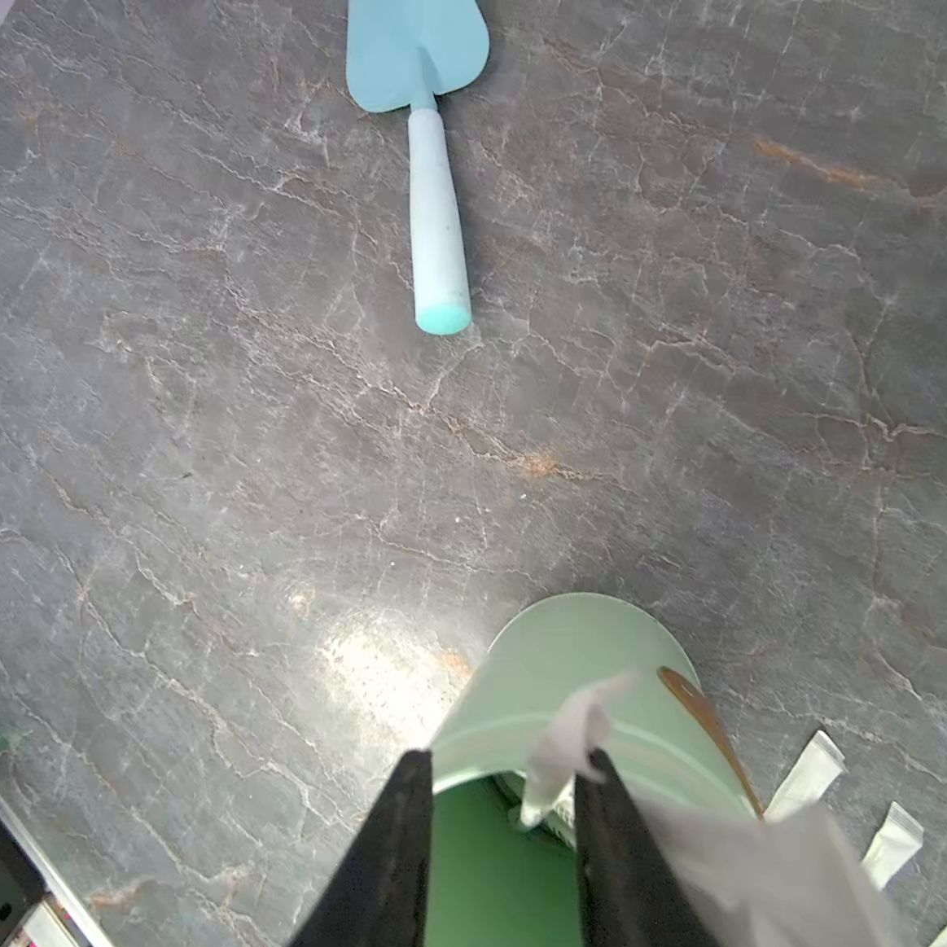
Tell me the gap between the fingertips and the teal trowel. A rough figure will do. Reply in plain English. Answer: Straight-line range from the fingertips to the teal trowel: 30 centimetres.
